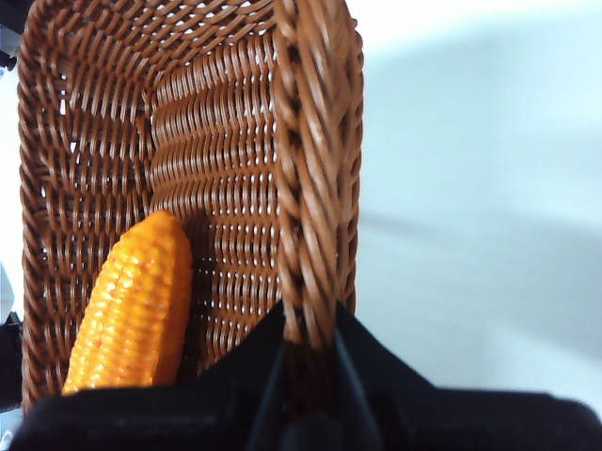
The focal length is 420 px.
Guess how far the corn at (133, 305) is from the lens. Answer in centimeters. Leave out the unit.
=> 18.0
I wonder if the point at (116, 179) is further away from the camera than the point at (349, 182).
=> yes
How far back from the lens is the point at (188, 117)? Answer in centimeters. Leave out the unit.
=> 22.4
Can you tell me whether the point at (349, 55) or the point at (232, 362) is closer to the camera?
=> point at (232, 362)
Camera-to-point at (118, 166) range? Answer in centimeters. Leave out the unit.
=> 23.6
